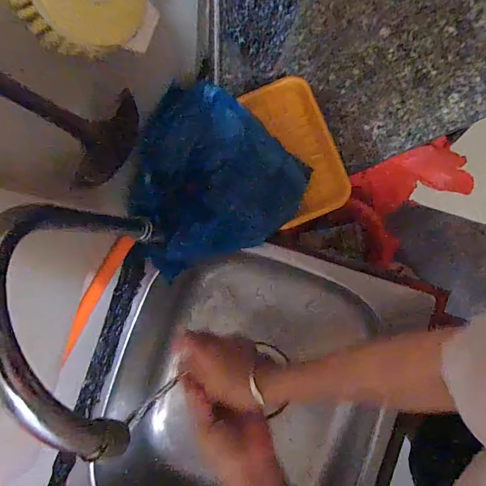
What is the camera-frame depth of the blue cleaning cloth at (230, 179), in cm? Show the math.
Edge pixels: (162, 96), (292, 219)
Physical size across the view ≈ 20.5 cm
Size in the image = √((292 - 162)² + (219 - 96)²) = 179 px
Focal length ≈ 370 px
Distance from the camera = focal length × physical size / size in the image = 370 × 20.5 / 179 = 42.4 cm
